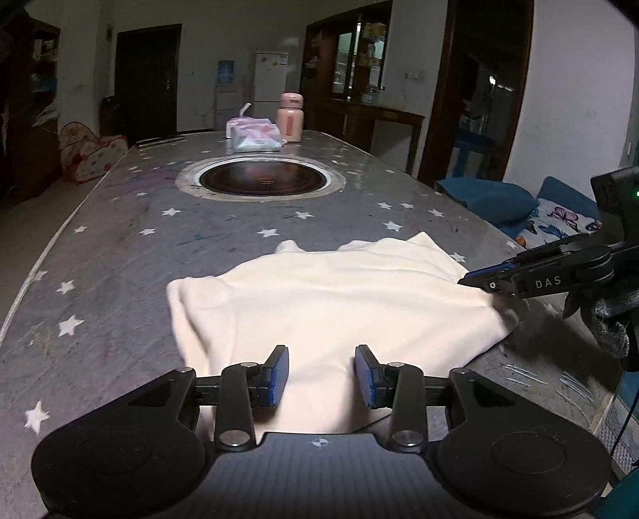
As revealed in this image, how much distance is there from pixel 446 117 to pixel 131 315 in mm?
2710

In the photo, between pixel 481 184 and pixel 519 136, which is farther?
pixel 519 136

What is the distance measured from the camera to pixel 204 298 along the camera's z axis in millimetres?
187

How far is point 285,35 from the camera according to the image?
3.53 m

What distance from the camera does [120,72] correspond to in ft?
9.29

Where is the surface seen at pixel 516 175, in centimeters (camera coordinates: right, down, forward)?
(132.0, -71.2, 161.0)

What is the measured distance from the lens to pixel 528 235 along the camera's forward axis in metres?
1.20

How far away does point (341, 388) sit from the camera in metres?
0.15

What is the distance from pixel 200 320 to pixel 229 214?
0.23m

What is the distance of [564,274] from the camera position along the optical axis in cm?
15.8

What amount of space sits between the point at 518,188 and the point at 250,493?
1835 millimetres

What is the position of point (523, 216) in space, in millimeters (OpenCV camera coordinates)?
(1112, -355, 1333)

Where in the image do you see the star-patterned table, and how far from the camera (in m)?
[119,248], 0.280 m

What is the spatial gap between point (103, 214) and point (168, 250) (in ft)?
0.61

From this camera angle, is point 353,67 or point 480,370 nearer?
point 480,370

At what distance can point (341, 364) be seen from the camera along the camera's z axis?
0.16 meters

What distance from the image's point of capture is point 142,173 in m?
0.50
